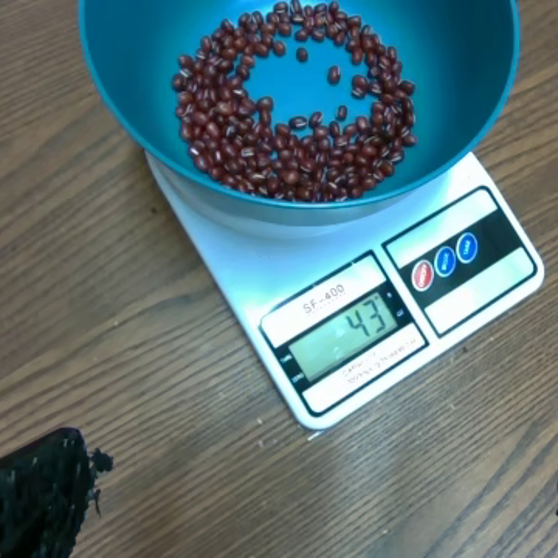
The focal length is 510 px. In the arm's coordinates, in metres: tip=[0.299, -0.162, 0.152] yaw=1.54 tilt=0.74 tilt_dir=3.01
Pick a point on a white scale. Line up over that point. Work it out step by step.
White scale: at (355, 299)
Spot straight below the gripper: (306, 439)
Gap right in the image ≈ 0.022 m
Gap up in the image ≈ 0.066 m
Image right, in the arm's axes = (cos(yaw), sin(yaw)) = (cos(1.54), sin(1.54)) = (0.031, 1.000)
Image up, in the arm's axes = (-sin(yaw), cos(yaw)) = (-1.000, 0.031)
Move = gap right · image right + gap up · image up = 0.022 · (0.031, 1.000) + 0.066 · (-1.000, 0.031) = (-0.065, 0.024) m
Target = tip + move = (0.299, -0.162) + (-0.065, 0.024) = (0.234, -0.138) m
Distance to move = √((-0.065)² + 0.024²) = 0.069 m
Lined up already (within 0.02 m)? 0.069 ≥ 0.02, so no
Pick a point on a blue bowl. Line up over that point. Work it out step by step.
Blue bowl: at (454, 37)
Spot straight below the gripper: (306, 439)
Gap right in the image ≈ 0.061 m
Gap up in the image ≈ 0.177 m
Image right, in the arm's axes = (cos(yaw), sin(yaw)) = (cos(1.54), sin(1.54)) = (0.031, 1.000)
Image up, in the arm's axes = (-sin(yaw), cos(yaw)) = (-1.000, 0.031)
Move = gap right · image right + gap up · image up = 0.061 · (0.031, 1.000) + 0.177 · (-1.000, 0.031) = (-0.175, 0.066) m
Target = tip + move = (0.299, -0.162) + (-0.175, 0.066) = (0.124, -0.096) m
Distance to move = √((-0.175)² + 0.066²) = 0.187 m
Lined up already (within 0.02 m)? 0.187 ≥ 0.02, so no
